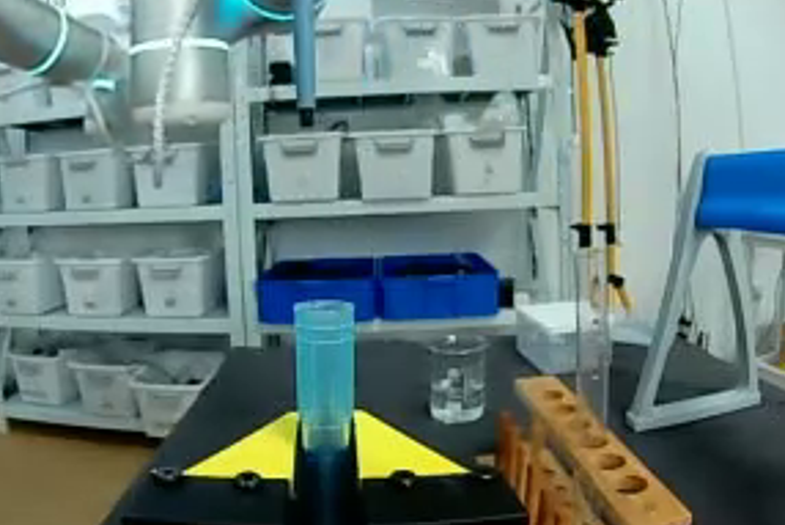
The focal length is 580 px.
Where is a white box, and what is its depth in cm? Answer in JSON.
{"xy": [303, 163], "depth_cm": 198.5}
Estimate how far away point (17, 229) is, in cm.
259.9
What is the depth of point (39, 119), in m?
2.127
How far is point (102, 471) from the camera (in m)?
1.876
